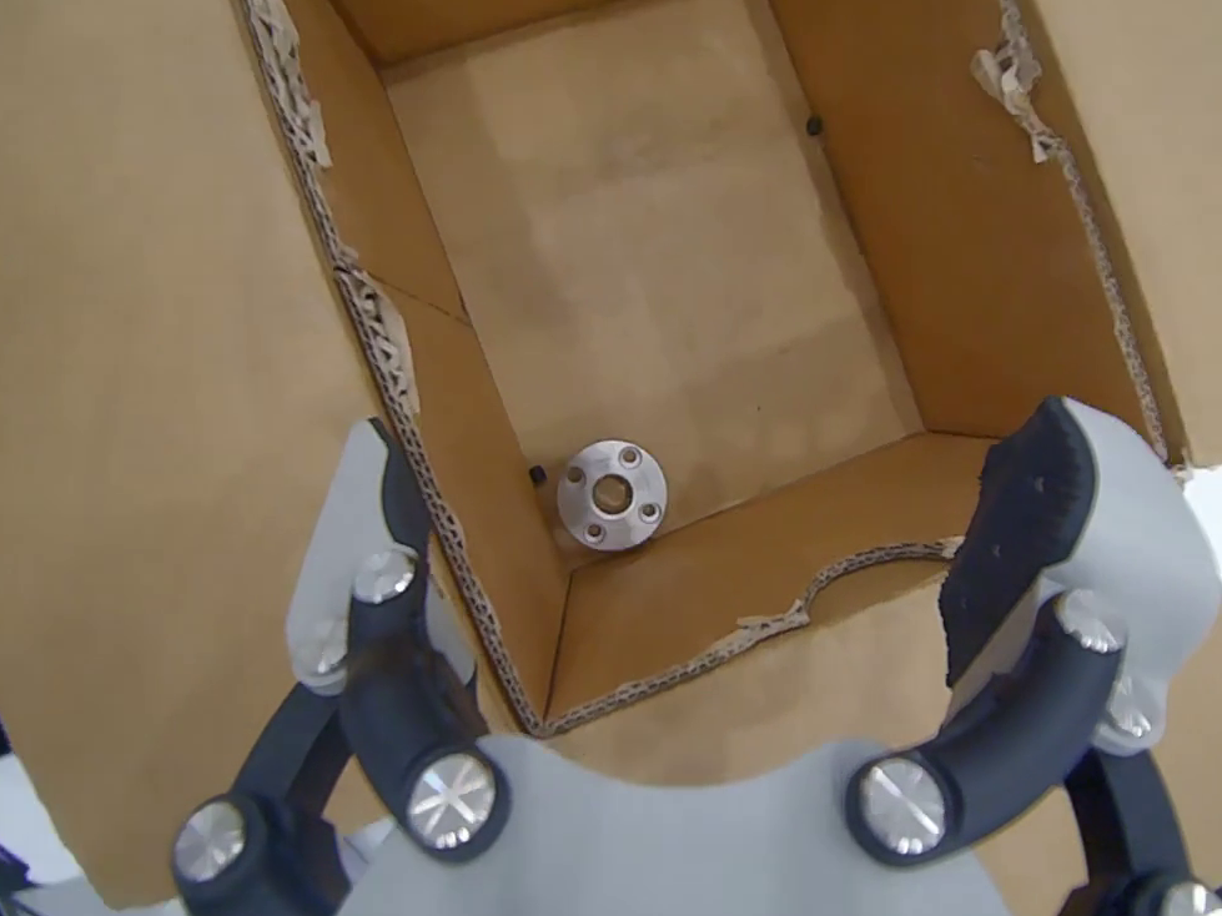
Query: Tell me how wide the round metal flange at (614, 484) is. Tell me briefly.
Result: For the round metal flange at (614, 484), the width is 2.2in.
Query: please estimate depth for the round metal flange at (614, 484)
Use a full sentence.
Result: By my estimate, the round metal flange at (614, 484) is 12.4in from the camera.
Query: what is distance of the box to the camera
Tell me briefly.
Result: The camera depth at the box is 13.3in.
